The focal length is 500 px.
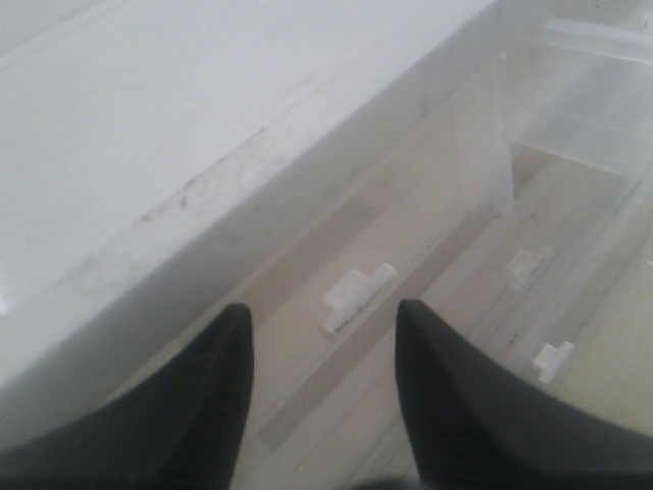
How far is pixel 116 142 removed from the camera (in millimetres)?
173

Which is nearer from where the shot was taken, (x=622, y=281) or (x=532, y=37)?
(x=532, y=37)

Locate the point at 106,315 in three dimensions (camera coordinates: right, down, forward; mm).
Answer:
(-41, 18, 95)

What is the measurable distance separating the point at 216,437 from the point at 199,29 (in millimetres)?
197

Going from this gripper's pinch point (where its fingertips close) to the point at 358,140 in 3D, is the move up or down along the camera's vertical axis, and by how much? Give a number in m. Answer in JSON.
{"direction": "up", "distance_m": 0.052}

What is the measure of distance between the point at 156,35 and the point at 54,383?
0.195 m

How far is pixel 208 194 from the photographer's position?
0.110 meters

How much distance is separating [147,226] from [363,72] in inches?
2.65

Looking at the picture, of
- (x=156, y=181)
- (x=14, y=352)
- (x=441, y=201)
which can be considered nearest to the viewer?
(x=14, y=352)

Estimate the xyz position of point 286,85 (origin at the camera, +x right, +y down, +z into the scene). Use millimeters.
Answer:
(-12, -44, 163)

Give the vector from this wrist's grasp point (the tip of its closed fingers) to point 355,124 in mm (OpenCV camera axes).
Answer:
(6, -56, 4)

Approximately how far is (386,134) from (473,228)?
0.310 feet

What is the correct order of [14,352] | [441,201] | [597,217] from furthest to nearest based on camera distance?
[597,217], [441,201], [14,352]

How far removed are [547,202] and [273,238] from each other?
0.177m

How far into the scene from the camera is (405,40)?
139 millimetres

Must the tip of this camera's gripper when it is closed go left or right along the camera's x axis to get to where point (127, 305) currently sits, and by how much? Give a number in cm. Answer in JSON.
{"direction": "left", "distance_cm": 3.9}

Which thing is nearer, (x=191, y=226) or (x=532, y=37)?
(x=191, y=226)

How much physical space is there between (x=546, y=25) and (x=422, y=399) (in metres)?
0.149

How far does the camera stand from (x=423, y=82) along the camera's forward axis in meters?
0.136

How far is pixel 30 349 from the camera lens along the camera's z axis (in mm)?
91

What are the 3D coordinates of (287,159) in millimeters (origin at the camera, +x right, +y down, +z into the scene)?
(-9, -14, 115)

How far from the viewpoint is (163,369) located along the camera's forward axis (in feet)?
0.278

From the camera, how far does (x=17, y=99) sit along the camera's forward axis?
23.4 cm

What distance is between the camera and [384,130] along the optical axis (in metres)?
0.131

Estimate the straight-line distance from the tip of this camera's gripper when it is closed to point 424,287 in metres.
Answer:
0.090

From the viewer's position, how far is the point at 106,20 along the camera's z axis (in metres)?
0.286
